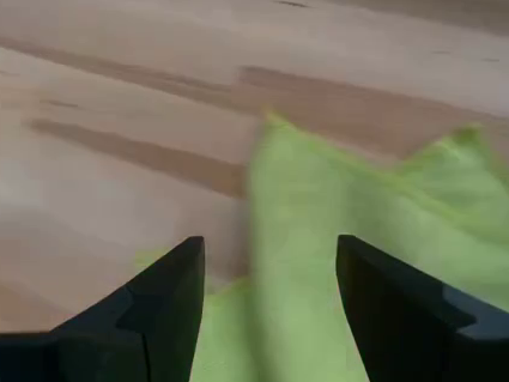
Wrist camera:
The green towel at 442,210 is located 4.1 in from the end effector's fingertips.
